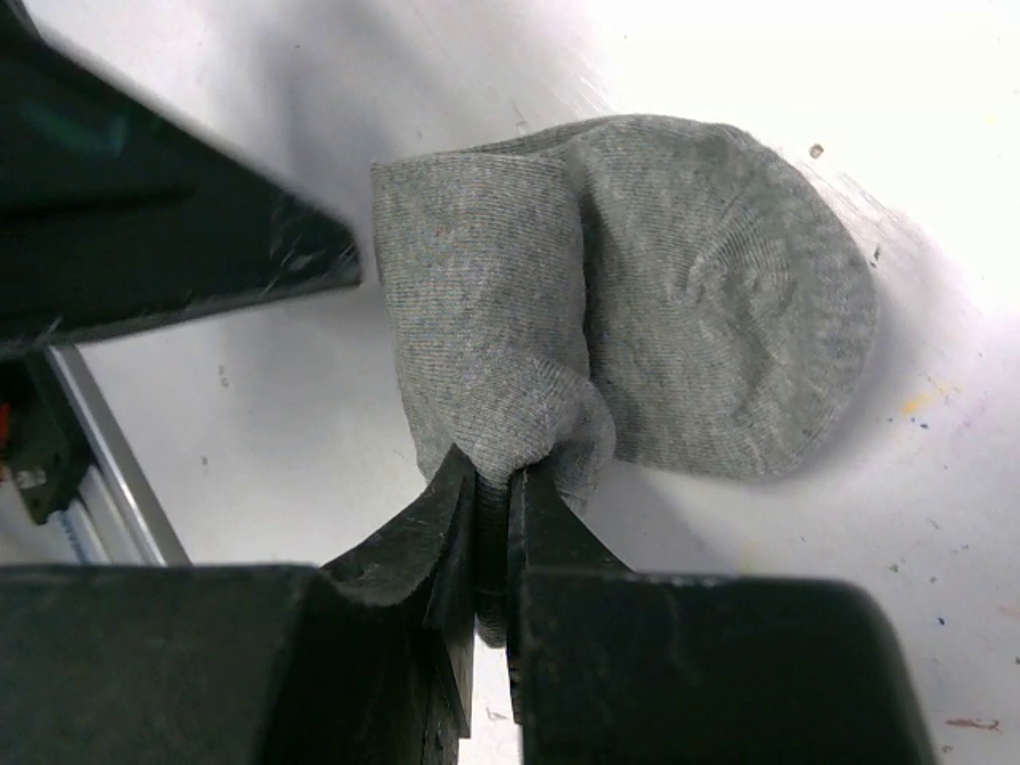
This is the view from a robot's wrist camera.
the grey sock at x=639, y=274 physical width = 95 millimetres
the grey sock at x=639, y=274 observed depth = 136 millimetres
